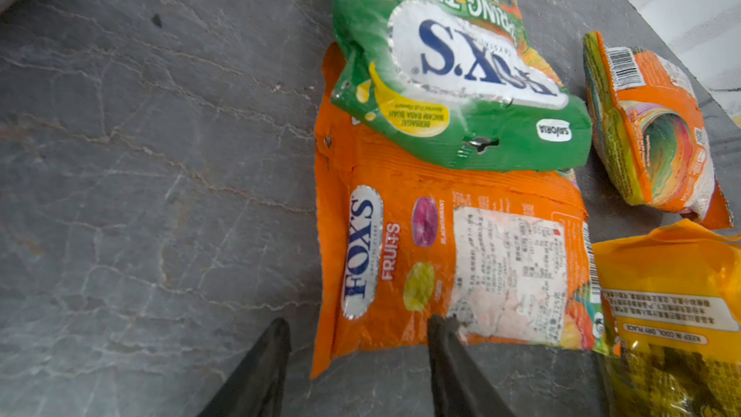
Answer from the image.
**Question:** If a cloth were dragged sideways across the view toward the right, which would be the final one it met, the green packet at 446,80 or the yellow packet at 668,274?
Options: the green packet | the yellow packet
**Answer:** the yellow packet

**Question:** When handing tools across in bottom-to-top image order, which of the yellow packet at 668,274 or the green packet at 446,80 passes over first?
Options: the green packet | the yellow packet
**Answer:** the yellow packet

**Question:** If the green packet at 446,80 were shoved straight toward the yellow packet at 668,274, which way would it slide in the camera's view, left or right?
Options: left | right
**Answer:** right

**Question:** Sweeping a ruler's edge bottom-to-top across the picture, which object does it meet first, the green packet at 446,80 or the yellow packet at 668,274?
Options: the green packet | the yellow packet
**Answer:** the yellow packet

